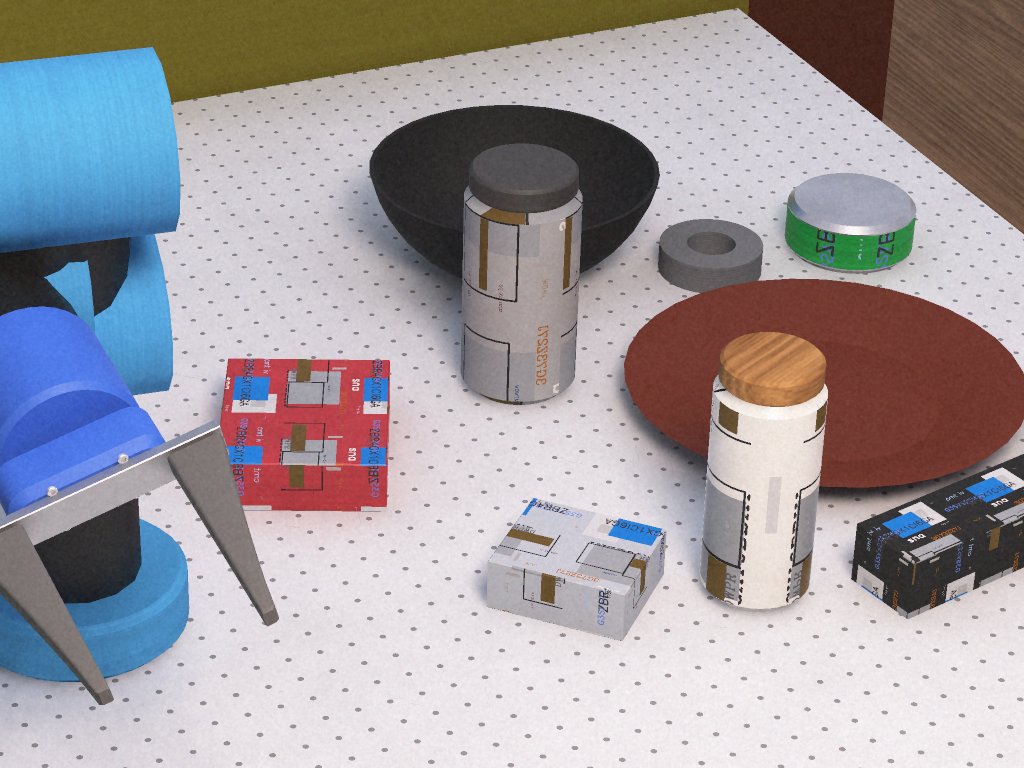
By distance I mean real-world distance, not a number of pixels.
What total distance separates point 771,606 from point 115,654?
0.35 m

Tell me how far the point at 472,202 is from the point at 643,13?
1.914 feet

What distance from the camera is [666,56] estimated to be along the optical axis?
215.8cm

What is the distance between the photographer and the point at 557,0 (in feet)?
7.12

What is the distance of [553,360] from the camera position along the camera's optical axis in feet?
5.60

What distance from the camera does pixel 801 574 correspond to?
60.56 inches

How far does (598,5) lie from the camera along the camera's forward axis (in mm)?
2187

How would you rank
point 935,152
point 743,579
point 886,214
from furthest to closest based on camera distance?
point 935,152, point 886,214, point 743,579

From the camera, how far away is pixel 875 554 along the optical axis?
1548 mm

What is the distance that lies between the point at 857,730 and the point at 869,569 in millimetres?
125

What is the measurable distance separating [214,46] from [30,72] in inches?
29.85

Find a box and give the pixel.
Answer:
[576, 569]

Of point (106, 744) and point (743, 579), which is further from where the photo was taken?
point (743, 579)

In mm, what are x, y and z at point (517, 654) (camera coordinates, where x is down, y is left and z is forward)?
(143, -3, 1507)

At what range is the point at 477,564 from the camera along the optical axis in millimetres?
1577

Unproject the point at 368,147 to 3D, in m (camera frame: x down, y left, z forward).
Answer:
(-0.167, 0.101, 2.013)

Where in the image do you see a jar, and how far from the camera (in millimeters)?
(520, 273), 1668 millimeters

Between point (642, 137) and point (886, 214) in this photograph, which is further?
point (642, 137)

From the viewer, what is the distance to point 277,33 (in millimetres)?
2081
